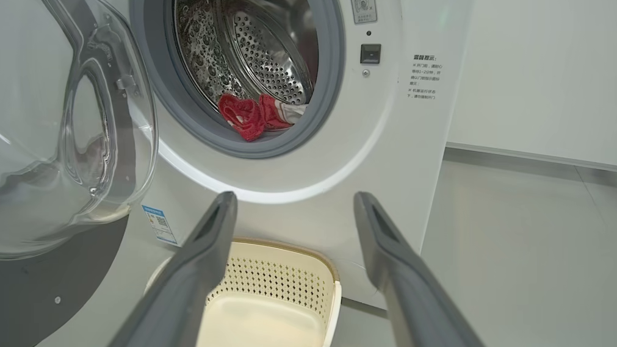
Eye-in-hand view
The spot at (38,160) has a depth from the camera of 18.6 cm.
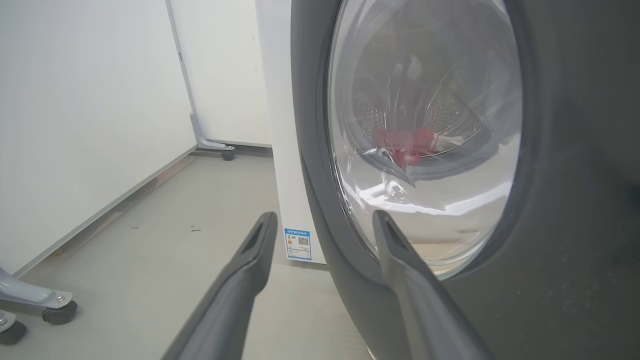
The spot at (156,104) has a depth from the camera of 91.9 cm.
